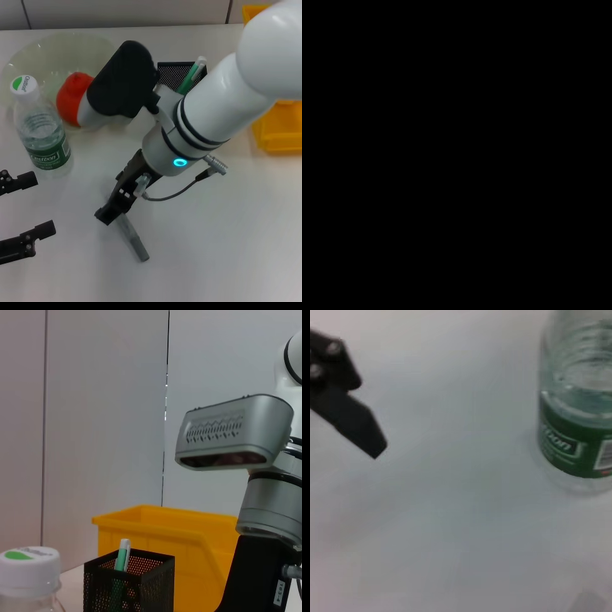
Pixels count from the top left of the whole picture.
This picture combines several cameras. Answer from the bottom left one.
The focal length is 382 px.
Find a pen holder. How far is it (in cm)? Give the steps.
Position in the image: (132, 581)
Edges: (83, 580), (173, 580)
Size in pixels = 173 - 83 = 90 px
Physical size ~ 9.6 cm
Depth = focal length * physical size / size in pixels = 382 * 9.6 / 90 = 40.7 cm
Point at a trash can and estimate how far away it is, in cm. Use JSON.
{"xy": [182, 539], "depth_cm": 51.5}
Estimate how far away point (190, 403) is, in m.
0.967
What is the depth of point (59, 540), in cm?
67.0
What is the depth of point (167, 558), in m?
0.436
